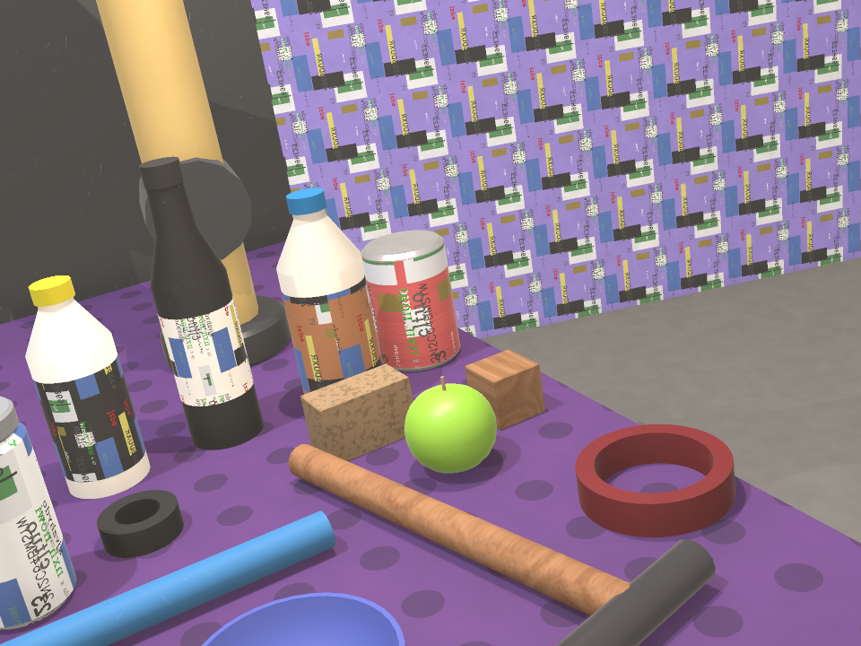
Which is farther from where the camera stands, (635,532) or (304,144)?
(304,144)

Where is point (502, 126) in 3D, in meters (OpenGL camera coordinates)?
(0.222, 0.601, -3.162)

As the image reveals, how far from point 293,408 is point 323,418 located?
0.422ft

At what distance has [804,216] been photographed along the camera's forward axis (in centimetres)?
344.5

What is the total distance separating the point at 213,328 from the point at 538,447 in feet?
0.87

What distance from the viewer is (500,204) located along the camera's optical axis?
324.5cm

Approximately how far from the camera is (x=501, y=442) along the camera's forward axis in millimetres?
770

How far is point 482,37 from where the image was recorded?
305.8 centimetres

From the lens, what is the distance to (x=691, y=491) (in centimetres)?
62.8

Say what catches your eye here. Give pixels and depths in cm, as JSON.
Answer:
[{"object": "bottle", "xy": [198, 318], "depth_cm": 79.1}]

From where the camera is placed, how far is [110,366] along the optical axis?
2.529ft

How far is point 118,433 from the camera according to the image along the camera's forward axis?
781 millimetres

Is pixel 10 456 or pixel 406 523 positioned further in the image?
pixel 406 523

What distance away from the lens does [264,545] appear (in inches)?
25.43

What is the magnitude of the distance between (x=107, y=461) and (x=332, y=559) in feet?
0.72

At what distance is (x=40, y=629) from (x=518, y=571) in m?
0.28

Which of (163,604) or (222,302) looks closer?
(163,604)

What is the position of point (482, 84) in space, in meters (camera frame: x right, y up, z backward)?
(0.155, 0.718, -3.106)
